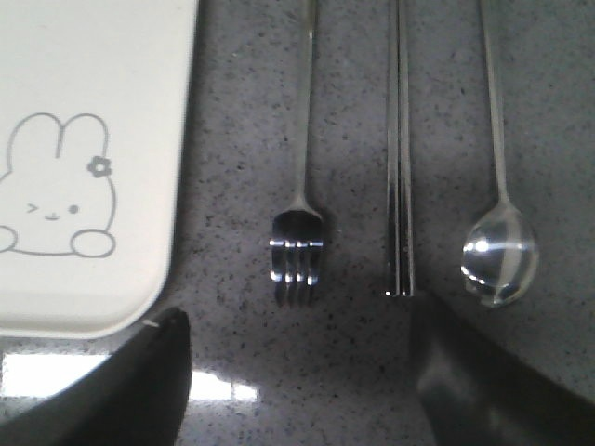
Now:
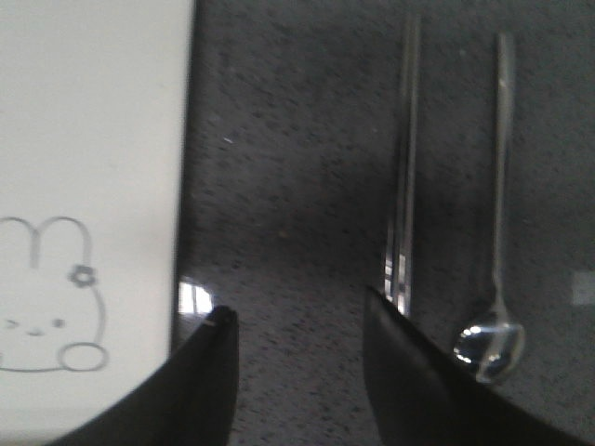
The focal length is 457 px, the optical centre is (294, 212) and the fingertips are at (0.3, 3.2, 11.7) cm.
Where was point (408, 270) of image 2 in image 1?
[407, 171]
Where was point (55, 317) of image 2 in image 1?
[71, 203]
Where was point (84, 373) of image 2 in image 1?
[92, 259]
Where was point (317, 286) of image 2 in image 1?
[319, 189]
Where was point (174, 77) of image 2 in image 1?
[189, 1]
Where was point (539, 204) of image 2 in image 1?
[538, 117]
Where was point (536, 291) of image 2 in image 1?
[547, 203]
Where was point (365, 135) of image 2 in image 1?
[361, 52]
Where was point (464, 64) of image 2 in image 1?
out of view
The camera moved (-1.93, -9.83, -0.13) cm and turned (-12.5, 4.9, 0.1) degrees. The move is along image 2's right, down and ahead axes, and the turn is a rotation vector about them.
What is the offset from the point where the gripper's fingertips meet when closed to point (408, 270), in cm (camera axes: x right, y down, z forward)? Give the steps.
Same point in image 1: (407, 171)
Lens distortion: small
With the camera's turn undone = (407, 171) rotated by (12.5, -4.9, -0.1) degrees = (370, 68)
Disparity in y = 68 − 270 = -202 px
Pixels from centre = 68 − 212 = -144 px
Depth = (focal length × move down − pixels from centre × move ahead) ÷ disparity = (457 × (-9.83) − (-144) × (-0.13)) ÷ (-202) = (-4492.31 − 18.72) ÷ (-202) = -4511.03 ÷ (-202) = 22.3 cm
Right of the camera = (x − centre x) × depth ÷ focal length = (408 − 294) × 22.3 ÷ 457 = 5.6 cm
Down from the camera = (y − centre y) × depth ÷ focal length = (270 − 212) × 22.3 ÷ 457 = 2.8 cm
Offset = (right, down, depth) − fingertips = (5.6, 2.8, 22.3) − (0.3, 3.2, 11.7) = (5.3, -0.4, 10.6) cm
Between the fingers? no
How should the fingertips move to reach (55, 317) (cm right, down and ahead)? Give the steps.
Same point in image 1: (71, 203)
Lens distortion: small
With the camera's turn undone = (71, 203) rotated by (12.5, -4.9, -0.1) degrees = (13, 99)
Disparity in y = 99 − 317 = -218 px
Pixels from centre = 99 − 212 = -113 px
Depth = (focal length × move down − pixels from centre × move ahead) ÷ disparity = (457 × (-9.83) − (-113) × (-0.13)) ÷ (-218) = (-4492.31 − 14.69) ÷ (-218) = -4507 ÷ (-218) = 20.7 cm
Right of the camera = (x − centre x) × depth ÷ focal length = (55 − 294) × 20.7 ÷ 457 = -10.8 cm
Down from the camera = (y − centre y) × depth ÷ focal length = (317 − 212) × 20.7 ÷ 457 = 4.8 cm
Offset = (right, down, depth) − fingertips = (-10.8, 4.8, 20.7) − (0.3, 3.2, 11.7) = (-11.1, 1.6, 9.0) cm
Between the fingers? no
